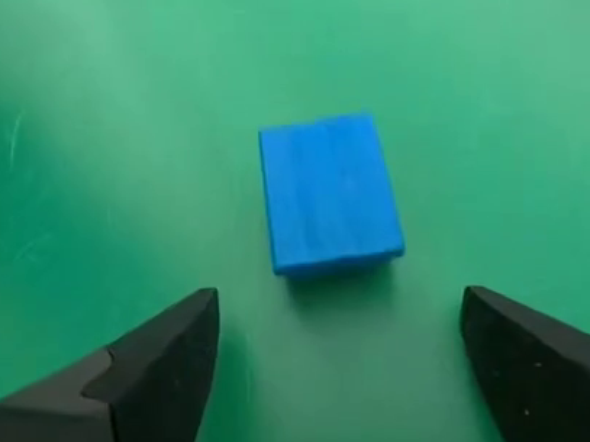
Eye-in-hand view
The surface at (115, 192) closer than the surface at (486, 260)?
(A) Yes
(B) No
(B)
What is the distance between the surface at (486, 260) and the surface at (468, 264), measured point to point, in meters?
0.005 m.
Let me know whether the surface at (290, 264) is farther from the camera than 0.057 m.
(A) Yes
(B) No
(A)
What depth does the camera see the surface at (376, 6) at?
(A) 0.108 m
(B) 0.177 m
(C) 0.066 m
(B)
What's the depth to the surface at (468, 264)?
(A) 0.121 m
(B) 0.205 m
(A)
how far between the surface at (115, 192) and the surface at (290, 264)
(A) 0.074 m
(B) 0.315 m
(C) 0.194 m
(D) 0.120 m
(A)
